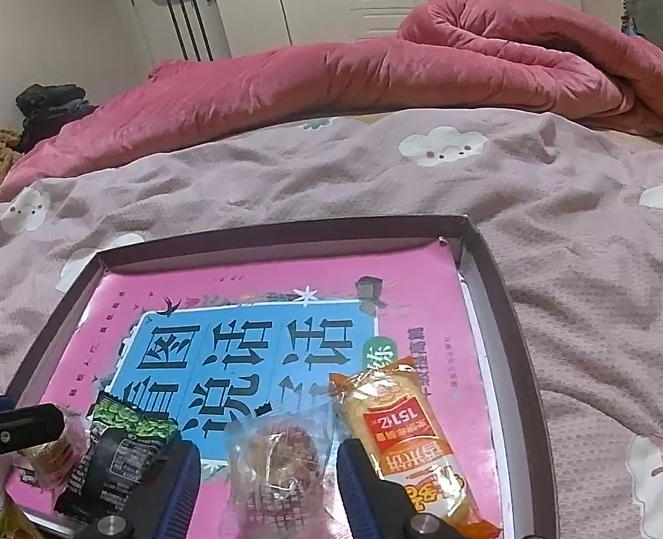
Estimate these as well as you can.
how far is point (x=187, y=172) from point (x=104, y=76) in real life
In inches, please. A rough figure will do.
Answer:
110 in.
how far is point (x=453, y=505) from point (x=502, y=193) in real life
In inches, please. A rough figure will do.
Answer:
10 in.
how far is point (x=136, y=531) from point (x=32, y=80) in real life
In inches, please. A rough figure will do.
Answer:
104 in.
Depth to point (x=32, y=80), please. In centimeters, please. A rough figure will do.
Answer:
163 cm.
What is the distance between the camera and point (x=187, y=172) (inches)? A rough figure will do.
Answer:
17 in.
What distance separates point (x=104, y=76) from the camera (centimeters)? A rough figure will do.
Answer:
234 cm.
